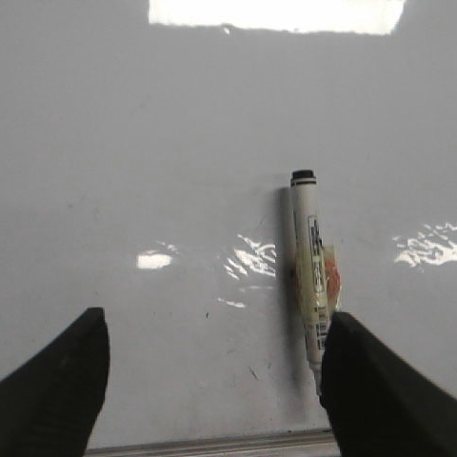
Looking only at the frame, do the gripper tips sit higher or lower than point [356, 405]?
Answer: In the frame, the gripper tips appear higher than point [356, 405].
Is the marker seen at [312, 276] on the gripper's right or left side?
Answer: In the photo, the marker seen at [312, 276] is found to the right of the gripper.
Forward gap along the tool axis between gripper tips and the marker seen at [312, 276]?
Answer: Moving straight along its axis, the tool tip reaches the level of the marker seen at [312, 276] after 5.5 in.
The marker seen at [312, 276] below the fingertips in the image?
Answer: No.
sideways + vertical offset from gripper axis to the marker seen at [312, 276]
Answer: The in-plane displacement from the gripper axis to the marker seen at [312, 276] amounts to 2.2 in to the right and 2.3 in down.
